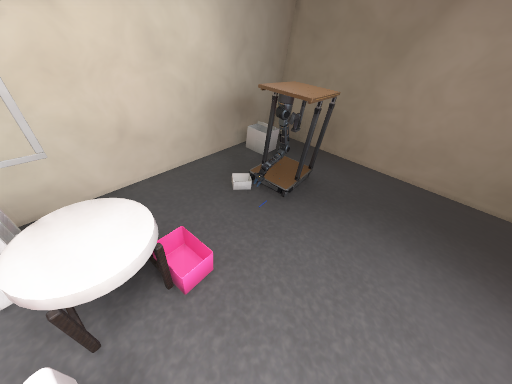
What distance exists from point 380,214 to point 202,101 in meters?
2.558

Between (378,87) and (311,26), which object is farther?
(311,26)

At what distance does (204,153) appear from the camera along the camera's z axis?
2.824m

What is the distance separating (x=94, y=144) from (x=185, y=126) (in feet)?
3.106

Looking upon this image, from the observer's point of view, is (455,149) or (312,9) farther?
(312,9)

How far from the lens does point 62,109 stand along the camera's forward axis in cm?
145.5

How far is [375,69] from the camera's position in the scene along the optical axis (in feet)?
8.767

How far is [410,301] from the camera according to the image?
4.846 feet

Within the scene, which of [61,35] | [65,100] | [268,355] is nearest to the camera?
[268,355]

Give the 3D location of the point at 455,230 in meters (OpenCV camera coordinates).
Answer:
(2.304, 0.445, 2.224)

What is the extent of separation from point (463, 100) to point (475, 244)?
168.2cm

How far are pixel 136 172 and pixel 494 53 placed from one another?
13.288 feet

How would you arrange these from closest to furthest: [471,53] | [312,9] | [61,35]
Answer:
[61,35] → [471,53] → [312,9]

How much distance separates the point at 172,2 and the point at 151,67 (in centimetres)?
57.0

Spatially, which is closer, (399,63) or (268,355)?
(268,355)

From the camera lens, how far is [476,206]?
2.635 meters

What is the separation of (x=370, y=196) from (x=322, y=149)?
1377 mm

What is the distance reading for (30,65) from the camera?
49.13 inches

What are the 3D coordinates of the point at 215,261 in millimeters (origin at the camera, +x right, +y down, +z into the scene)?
(-323, 555, 1537)

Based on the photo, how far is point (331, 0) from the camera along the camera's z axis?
2647 mm

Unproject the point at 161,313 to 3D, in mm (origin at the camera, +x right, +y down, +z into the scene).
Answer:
(-594, 763, 1210)

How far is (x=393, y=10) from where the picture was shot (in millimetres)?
2342

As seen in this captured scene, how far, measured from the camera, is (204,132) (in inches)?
104.12
